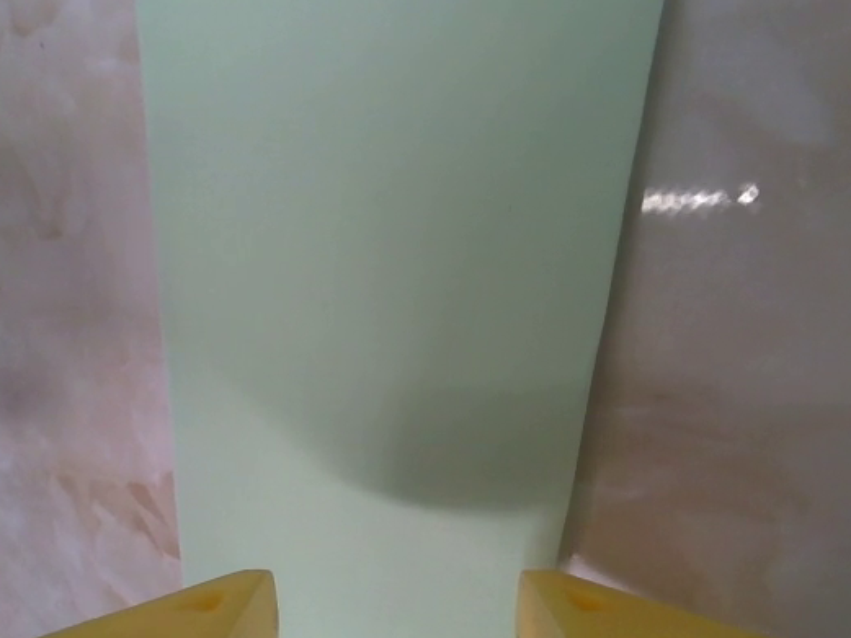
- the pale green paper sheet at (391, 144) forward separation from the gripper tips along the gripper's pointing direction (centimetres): 3.3
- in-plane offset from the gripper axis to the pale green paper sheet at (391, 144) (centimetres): 0.1 to the left, 5.9 up
